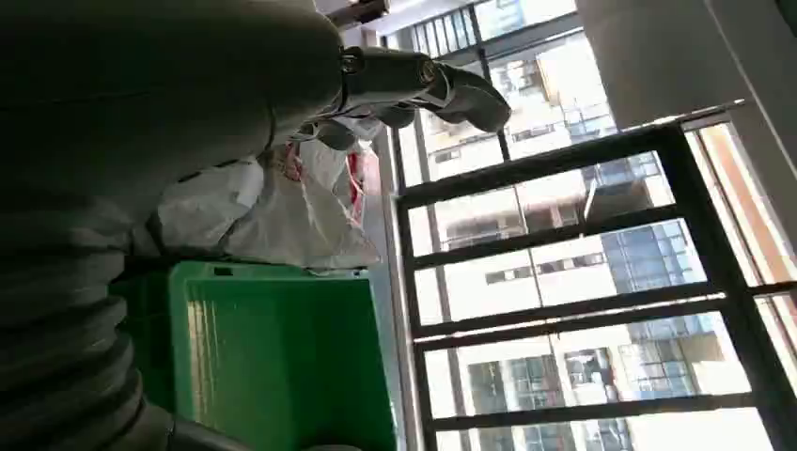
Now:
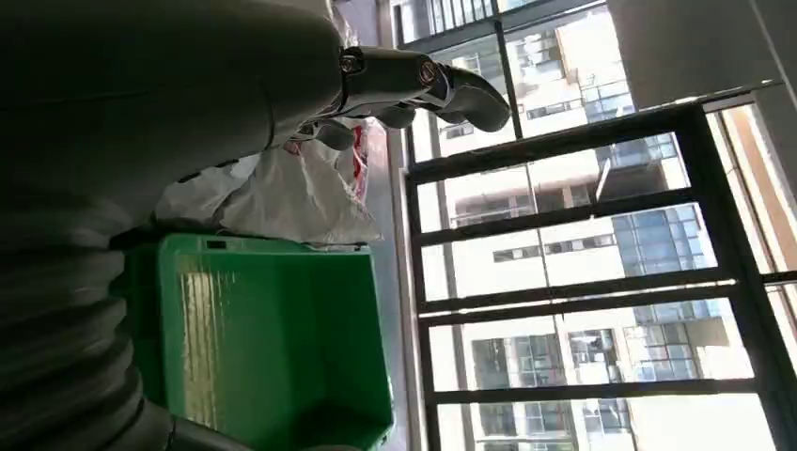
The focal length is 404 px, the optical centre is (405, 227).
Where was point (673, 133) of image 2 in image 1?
[655, 152]
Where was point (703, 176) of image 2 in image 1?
[686, 192]
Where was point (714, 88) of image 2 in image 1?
[691, 108]
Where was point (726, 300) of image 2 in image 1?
[718, 314]
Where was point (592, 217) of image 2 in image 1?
[581, 236]
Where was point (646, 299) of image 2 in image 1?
[638, 316]
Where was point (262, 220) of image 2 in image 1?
[266, 246]
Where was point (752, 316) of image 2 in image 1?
[744, 328]
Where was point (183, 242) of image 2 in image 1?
[192, 269]
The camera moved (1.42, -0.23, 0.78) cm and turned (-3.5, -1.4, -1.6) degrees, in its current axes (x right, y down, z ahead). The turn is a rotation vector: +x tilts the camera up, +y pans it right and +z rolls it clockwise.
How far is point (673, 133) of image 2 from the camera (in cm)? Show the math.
Same point in image 1: (655, 152)
Lens distortion: small
Without the rotation = (655, 152) rotated by (3.5, 1.4, 1.6) degrees = (675, 132)
Parallax in x = 675 - 673 = 2 px, too small to triangulate
Estimated depth: about 306.0 cm
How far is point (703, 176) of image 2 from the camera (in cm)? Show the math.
Same point in image 1: (686, 192)
Lens distortion: small
Without the rotation = (686, 192) rotated by (3.5, 1.4, 1.6) degrees = (704, 174)
Parallax in y = 174 - 176 = -2 px, too small to triangulate
Estimated depth: about 291.2 cm
